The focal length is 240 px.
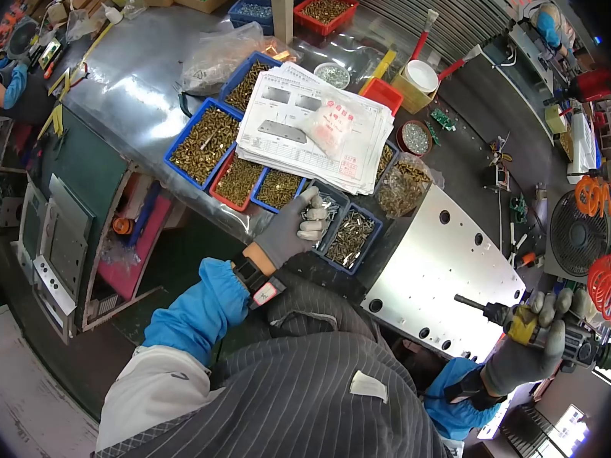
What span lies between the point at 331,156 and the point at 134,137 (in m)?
0.575

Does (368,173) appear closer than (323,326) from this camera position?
No

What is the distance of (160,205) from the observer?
897mm

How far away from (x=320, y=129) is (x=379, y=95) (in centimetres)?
26.6

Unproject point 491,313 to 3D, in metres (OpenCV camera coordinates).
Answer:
(0.219, 0.098, 0.195)

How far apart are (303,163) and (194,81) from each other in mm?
357

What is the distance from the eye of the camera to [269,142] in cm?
47.0

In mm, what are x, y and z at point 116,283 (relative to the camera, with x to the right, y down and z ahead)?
(-972, 289, 895)

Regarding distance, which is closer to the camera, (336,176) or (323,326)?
(323,326)

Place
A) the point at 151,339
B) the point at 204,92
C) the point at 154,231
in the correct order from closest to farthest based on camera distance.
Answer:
1. the point at 151,339
2. the point at 204,92
3. the point at 154,231

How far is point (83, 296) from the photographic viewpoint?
53.1 centimetres

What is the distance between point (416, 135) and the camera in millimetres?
550

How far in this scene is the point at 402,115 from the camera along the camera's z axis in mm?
552

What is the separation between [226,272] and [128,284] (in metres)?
0.924

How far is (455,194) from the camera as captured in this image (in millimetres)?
571

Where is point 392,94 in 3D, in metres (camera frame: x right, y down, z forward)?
(0.239, -0.359, 0.524)

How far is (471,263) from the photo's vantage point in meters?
0.450

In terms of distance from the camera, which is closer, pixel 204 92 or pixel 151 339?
pixel 151 339

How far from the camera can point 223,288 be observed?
0.331 metres

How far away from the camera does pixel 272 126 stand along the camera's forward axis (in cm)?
46.7

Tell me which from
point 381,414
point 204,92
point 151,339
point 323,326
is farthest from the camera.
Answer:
point 204,92

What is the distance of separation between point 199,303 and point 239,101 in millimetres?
469

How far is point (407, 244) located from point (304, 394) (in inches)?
13.71
